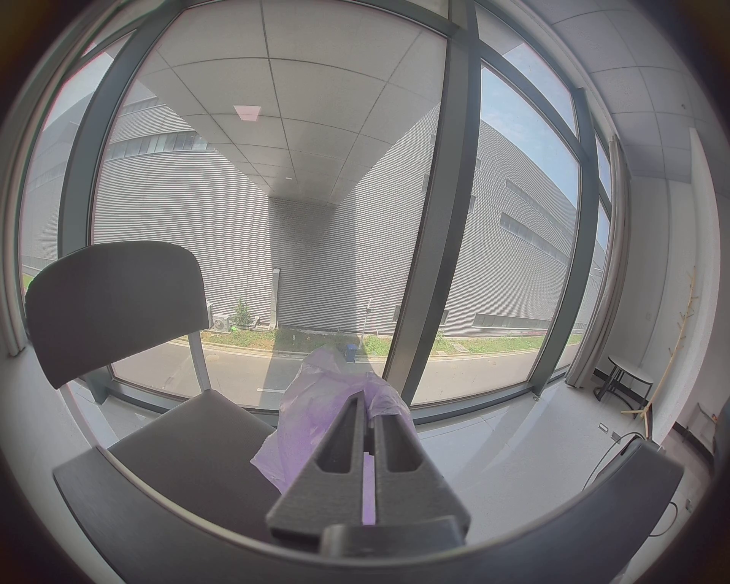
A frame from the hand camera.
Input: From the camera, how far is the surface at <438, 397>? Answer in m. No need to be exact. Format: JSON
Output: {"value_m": 1.00}
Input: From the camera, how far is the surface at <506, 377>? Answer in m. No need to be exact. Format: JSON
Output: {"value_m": 1.17}
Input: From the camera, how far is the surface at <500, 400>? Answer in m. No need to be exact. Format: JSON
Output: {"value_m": 1.12}
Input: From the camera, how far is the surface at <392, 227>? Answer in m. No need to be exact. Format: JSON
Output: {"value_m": 0.67}
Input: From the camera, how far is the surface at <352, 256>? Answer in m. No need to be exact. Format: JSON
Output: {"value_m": 0.67}
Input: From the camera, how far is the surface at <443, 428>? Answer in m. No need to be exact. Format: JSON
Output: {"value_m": 0.91}
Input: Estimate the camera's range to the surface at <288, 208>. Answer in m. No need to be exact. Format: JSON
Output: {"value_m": 0.60}
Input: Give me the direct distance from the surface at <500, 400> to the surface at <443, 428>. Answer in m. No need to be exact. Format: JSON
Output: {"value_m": 0.57}
